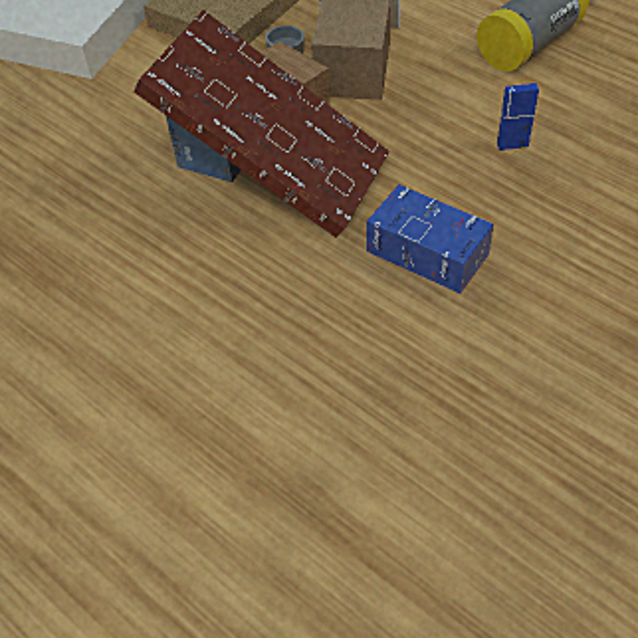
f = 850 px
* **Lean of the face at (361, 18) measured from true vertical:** 90°
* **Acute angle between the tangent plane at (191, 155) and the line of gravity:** 0°
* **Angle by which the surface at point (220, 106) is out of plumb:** 60°
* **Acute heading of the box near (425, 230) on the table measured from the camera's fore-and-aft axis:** 52°
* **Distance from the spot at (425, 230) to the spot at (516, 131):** 16 cm
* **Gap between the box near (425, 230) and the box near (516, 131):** 12 cm
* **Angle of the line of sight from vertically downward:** 39°
